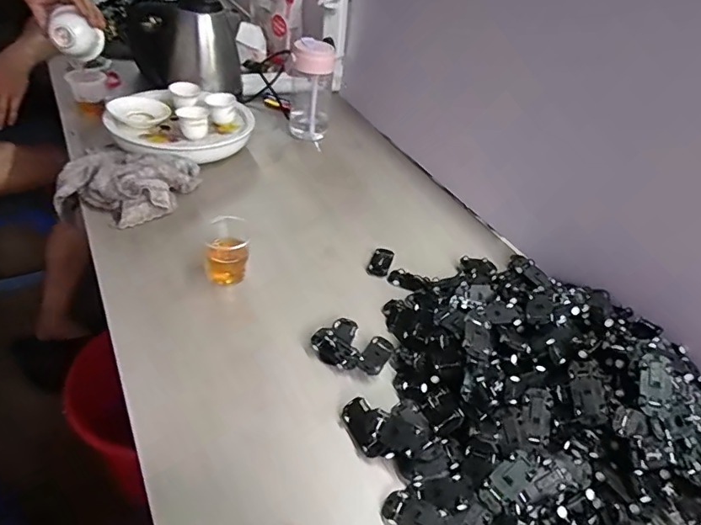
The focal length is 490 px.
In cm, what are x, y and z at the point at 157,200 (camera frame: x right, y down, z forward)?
(-28.2, -9.1, 74.4)

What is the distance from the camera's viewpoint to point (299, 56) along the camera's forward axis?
0.92 meters

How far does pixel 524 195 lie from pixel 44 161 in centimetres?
108.5

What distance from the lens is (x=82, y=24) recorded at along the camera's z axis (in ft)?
2.81

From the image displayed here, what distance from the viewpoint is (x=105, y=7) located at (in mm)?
1279

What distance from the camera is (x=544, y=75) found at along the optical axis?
40.74 inches

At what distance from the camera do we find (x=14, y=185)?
1122 millimetres

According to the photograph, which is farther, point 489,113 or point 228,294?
point 489,113

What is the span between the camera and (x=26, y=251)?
1.82 meters

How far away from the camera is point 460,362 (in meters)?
0.53

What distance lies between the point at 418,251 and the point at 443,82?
54.9 cm

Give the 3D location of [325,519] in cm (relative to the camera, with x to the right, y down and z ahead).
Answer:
(-2.2, 23.5, 45.2)

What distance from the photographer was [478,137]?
1.14 metres

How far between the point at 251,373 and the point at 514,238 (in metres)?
0.83

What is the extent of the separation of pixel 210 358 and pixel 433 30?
0.88m

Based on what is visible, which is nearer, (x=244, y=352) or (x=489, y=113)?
(x=244, y=352)

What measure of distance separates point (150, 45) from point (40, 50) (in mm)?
218

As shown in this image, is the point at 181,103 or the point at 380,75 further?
the point at 380,75

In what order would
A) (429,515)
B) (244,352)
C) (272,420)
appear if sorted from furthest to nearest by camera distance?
(244,352) → (272,420) → (429,515)

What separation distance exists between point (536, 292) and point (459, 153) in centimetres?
64.0

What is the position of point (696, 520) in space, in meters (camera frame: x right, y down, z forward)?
(0.333, 0.249, 0.454)

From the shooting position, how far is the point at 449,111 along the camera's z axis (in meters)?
1.15

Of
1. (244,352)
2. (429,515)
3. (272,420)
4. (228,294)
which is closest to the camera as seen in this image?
(429,515)
